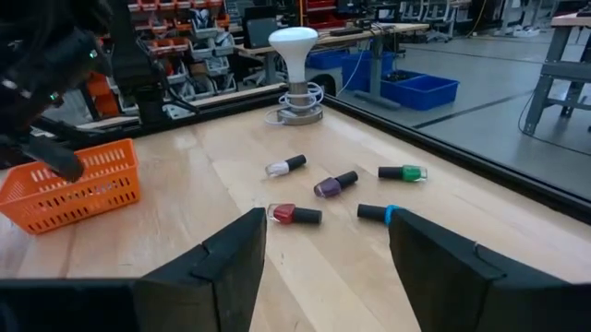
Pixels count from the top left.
Along the gripper's pointing direction, the purple bottle @ <329, 188> lies ahead of the fingertips by 246 mm.
Measured from the fingertips, the green bottle @ <409, 173> is 312 mm away.
The lateral correction needed for the purple bottle @ <329, 188> is to the right.
From the end effector fingertips to the dark cap @ <305, 216> it is 227 mm.
